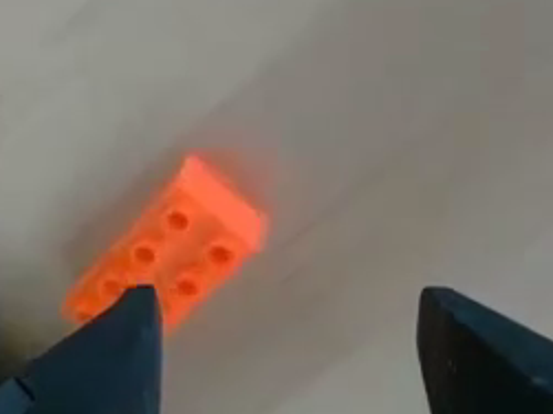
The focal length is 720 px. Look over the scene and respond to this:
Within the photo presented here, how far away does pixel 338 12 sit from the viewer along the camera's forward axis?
197 millimetres

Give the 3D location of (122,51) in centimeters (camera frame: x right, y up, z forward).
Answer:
(-4.6, 4.6, 20.5)

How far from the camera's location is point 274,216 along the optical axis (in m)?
0.23

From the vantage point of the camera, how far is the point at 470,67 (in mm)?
201

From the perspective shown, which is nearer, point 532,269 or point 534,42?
point 534,42

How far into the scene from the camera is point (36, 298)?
24.9 cm

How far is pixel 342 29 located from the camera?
0.20 m

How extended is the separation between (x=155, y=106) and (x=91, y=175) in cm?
3.3

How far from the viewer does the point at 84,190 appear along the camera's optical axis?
0.23 m

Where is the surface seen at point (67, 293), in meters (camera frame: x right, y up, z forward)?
(-0.074, -0.031, 0.247)

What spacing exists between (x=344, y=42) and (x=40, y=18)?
8.8 cm

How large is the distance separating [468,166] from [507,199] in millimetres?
16

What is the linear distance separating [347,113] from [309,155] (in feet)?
0.06

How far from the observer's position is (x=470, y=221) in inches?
8.78

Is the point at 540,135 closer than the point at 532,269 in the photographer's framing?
Yes

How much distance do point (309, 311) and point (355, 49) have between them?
0.09m

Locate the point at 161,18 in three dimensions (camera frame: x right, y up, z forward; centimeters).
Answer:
(-3.3, 5.4, 20.0)

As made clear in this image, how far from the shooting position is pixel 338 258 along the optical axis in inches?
9.15

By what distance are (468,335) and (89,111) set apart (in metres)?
0.15

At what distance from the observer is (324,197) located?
8.76 inches

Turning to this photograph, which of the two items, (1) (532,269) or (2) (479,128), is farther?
(1) (532,269)
